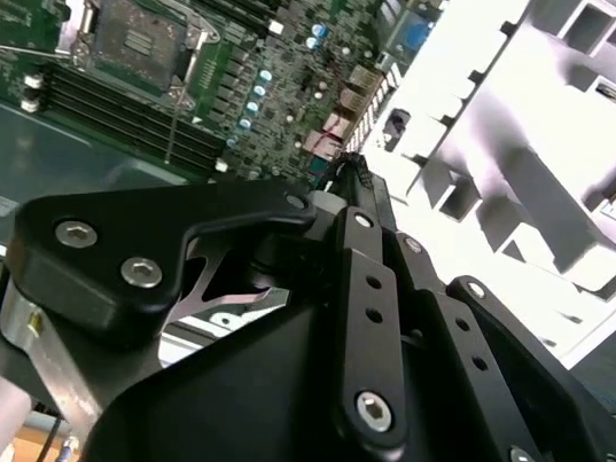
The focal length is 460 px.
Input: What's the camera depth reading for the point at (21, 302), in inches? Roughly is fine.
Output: 3 inches
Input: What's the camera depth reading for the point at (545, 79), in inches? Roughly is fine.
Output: 13 inches
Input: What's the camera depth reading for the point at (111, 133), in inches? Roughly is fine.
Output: 14 inches
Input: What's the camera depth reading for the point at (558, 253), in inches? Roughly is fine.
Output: 11 inches
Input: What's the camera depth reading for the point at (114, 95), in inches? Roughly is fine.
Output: 14 inches
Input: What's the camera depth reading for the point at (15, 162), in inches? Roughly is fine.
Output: 12 inches
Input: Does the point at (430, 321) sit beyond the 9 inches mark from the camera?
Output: no
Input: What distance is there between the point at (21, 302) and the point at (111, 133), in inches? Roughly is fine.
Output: 13 inches
